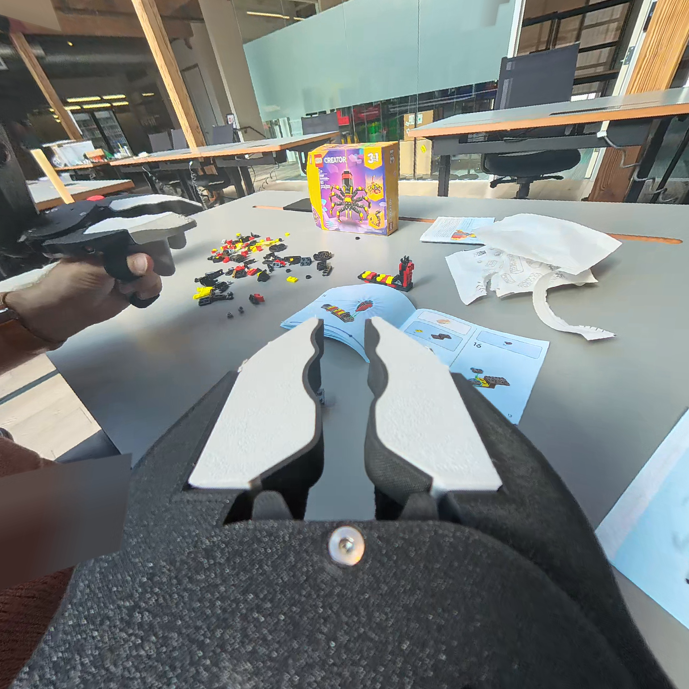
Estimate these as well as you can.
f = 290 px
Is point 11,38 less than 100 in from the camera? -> Nope.
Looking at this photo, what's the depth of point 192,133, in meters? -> Around 4.096 m.
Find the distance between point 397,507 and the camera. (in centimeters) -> Around 17.8 cm.
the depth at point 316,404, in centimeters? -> Around 8.2 cm.
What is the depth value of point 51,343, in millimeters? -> Around 315 mm.
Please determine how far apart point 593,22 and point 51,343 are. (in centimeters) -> Around 524.9 cm.
